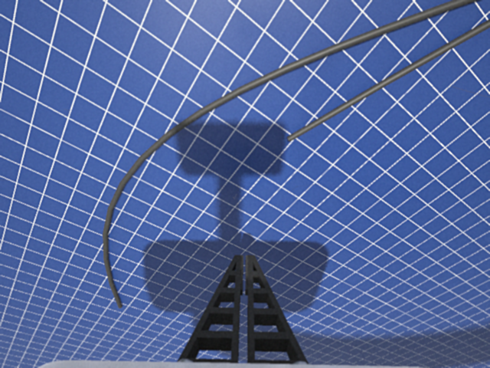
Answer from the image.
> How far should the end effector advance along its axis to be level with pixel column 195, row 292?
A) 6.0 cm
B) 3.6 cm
B
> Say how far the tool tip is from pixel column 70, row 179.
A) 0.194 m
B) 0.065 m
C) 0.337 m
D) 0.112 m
D
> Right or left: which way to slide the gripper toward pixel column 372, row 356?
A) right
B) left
A
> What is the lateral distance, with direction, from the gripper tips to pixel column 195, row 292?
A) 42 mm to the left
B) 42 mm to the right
A
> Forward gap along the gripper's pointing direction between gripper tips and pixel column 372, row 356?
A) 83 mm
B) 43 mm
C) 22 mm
B
